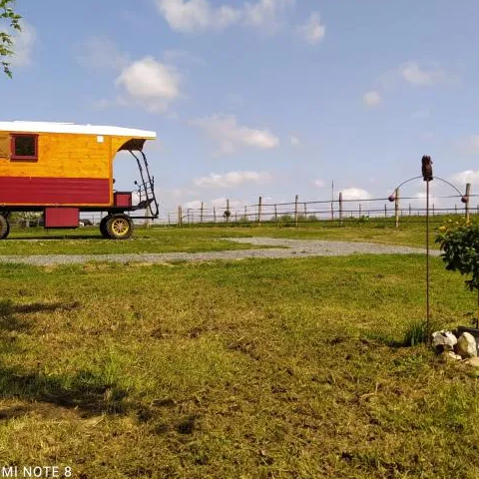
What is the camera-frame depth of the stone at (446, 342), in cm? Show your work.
Opposite edges: (431, 341), (457, 341)
True size parallel to the image plane ≈ 24.4 cm
Size in pixels = 457 − 431 = 26 px
Focal length ≈ 480 px
Distance from the camera = focal length × true size / size in pixels = 480 × 24.4 / 26 = 450.5 cm
